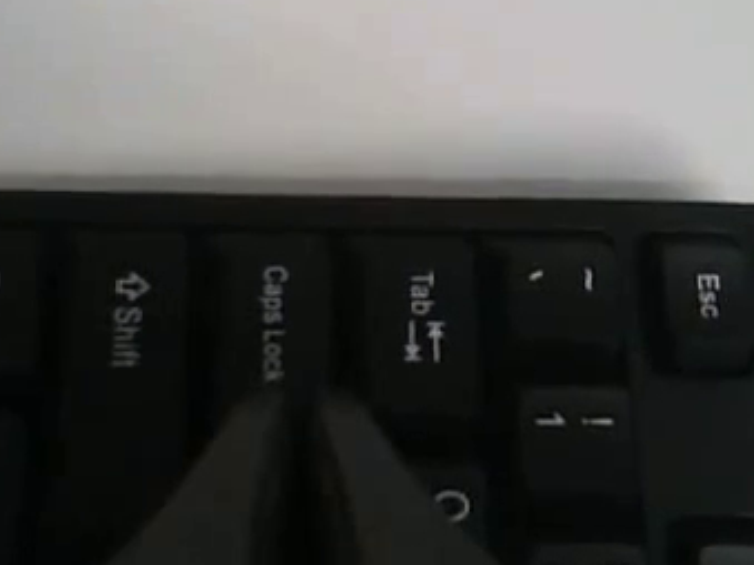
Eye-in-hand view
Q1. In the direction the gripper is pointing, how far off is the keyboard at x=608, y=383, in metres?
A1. 0.025 metres forward.

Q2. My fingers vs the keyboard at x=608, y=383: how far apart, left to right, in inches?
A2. 1.6 inches to the right to line up with the keyboard at x=608, y=383.

